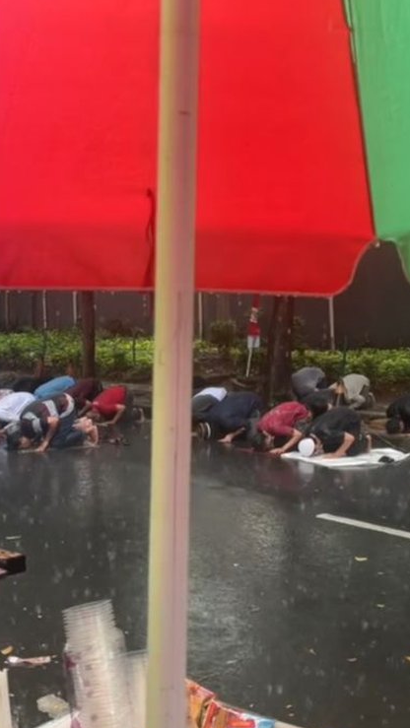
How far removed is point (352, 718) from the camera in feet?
14.9

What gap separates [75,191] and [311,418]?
10339 millimetres

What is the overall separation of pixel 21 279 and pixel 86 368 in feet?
47.9

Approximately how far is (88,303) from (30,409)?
13.0 feet

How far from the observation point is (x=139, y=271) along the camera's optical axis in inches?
92.0

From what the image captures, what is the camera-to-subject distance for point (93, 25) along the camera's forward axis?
8.11ft

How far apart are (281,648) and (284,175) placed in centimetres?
368

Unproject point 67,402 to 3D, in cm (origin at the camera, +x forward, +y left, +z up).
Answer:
(1270, 193, -54)

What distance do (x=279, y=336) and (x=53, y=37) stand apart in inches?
491

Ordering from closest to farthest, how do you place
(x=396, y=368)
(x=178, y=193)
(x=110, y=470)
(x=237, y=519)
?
(x=178, y=193), (x=237, y=519), (x=110, y=470), (x=396, y=368)

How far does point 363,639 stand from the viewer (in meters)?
5.55

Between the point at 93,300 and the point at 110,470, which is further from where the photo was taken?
the point at 93,300

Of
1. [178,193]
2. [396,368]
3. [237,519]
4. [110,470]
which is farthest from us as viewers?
[396,368]

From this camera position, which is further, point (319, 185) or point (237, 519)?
point (237, 519)

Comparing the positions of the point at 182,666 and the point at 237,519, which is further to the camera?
the point at 237,519

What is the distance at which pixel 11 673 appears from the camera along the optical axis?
5.01 metres

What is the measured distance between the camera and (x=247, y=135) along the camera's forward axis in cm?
246

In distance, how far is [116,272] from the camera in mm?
2355

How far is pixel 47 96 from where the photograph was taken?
249 cm

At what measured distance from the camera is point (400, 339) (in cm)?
1872

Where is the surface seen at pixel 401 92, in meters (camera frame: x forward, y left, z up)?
(2.62, -0.57, 0.79)

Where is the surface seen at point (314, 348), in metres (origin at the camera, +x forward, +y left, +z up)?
(19.89, -2.41, 0.35)

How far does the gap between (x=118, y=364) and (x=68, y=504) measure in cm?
1046
